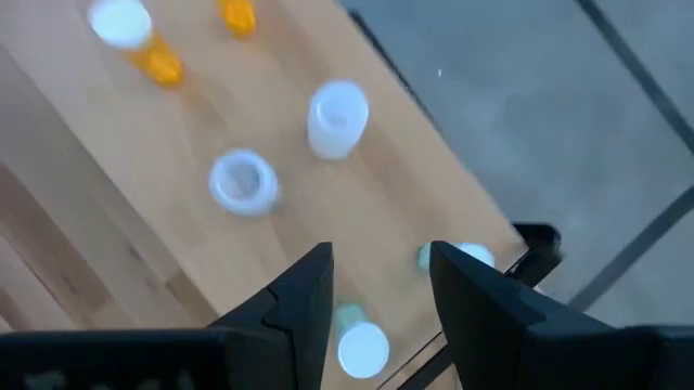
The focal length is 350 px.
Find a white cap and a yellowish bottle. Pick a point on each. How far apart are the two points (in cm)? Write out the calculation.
White cap: pixel (362, 345), depth ≈ 18.3 cm
Yellowish bottle: pixel (244, 16), depth ≈ 23.2 cm
Gap in the image plane ≈ 21.2 cm
Depth gap = 23.2 - 18.3 = 4.9 cm
Distance = sqrt(gap in the image plane^2 + depth gap^2) = sqrt(21.2^2 + 4.9^2) = 21.8 cm
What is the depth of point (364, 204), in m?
0.25
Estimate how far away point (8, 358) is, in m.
0.04
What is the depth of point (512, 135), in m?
1.35
